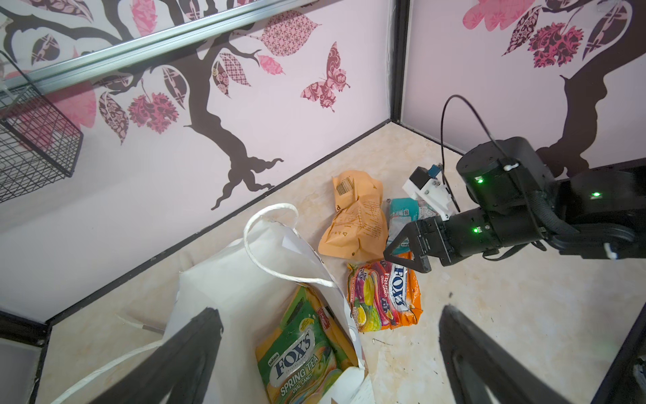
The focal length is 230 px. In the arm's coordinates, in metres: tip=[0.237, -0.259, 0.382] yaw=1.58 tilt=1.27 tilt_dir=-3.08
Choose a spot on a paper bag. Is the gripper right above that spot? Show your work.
Paper bag: at (355, 237)
Going straight down, the gripper lands at: (349, 377)
Gap right in the image ~ 0.017 m
Gap up in the image ~ 0.267 m
Image right, in the arm's axes = (cos(yaw), sin(yaw)) = (cos(1.58), sin(1.58)) = (-0.009, 1.000)
Image up, in the arm's axes = (-sin(yaw), cos(yaw)) = (-1.000, -0.009)
Move = gap right * image right + gap up * image up = 0.017 * (-0.009, 1.000) + 0.267 * (-1.000, -0.009) = (-0.267, 0.015) m
Target = tip + move = (0.237, -0.259) + (-0.267, 0.015) = (-0.030, -0.244) m
Distance to move = sqrt((-0.267)**2 + 0.015**2) = 0.267 m
Lined up (within 0.02 m)? 0.267 >= 0.02, so no
